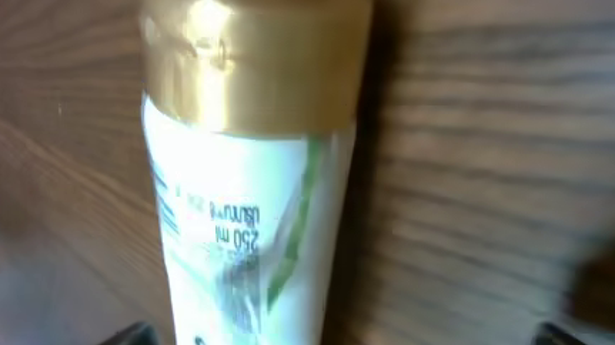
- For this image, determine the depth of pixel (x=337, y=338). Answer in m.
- Maybe 0.155 meters.
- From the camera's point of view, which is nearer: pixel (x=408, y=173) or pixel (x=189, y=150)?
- It looks like pixel (x=189, y=150) is nearer.
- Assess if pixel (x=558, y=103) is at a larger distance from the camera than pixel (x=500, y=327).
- No
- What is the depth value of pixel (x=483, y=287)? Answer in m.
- It's 0.111 meters away.
